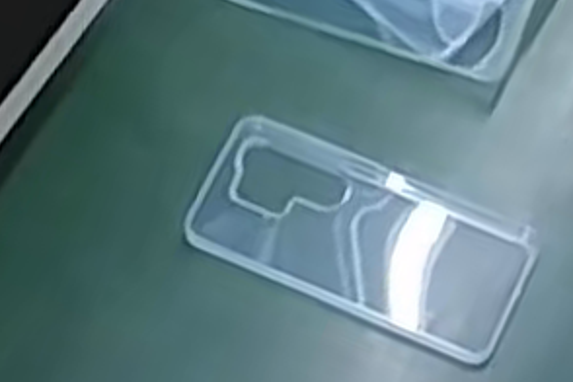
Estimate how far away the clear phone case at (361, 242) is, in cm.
67.8
